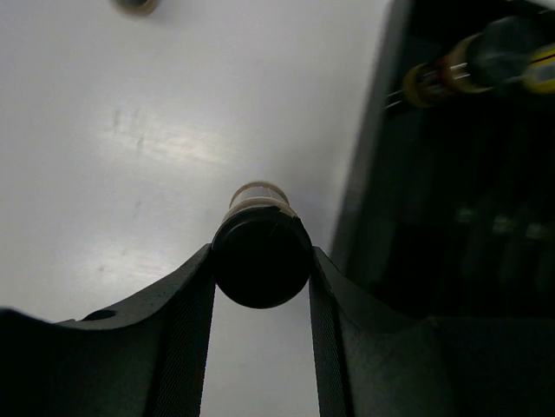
is the black lid near [261, 247] over 2.1 cm wide
Return a boolean. -> True
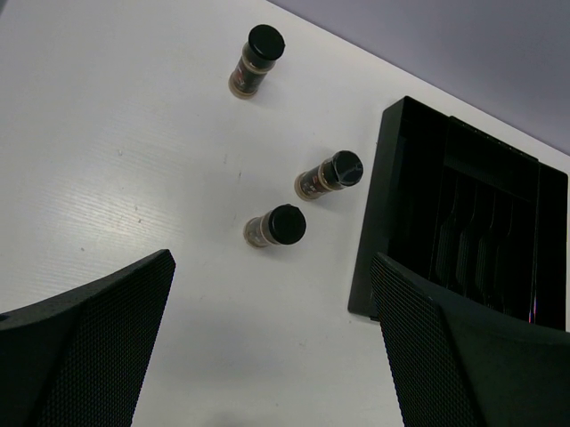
is the dark bottle near [264, 48] over 6 cm wide
Return a boolean. -> False
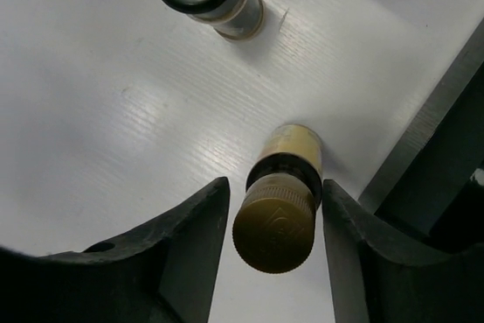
is the tan cap over 1 cm wide
Return a boolean. -> True
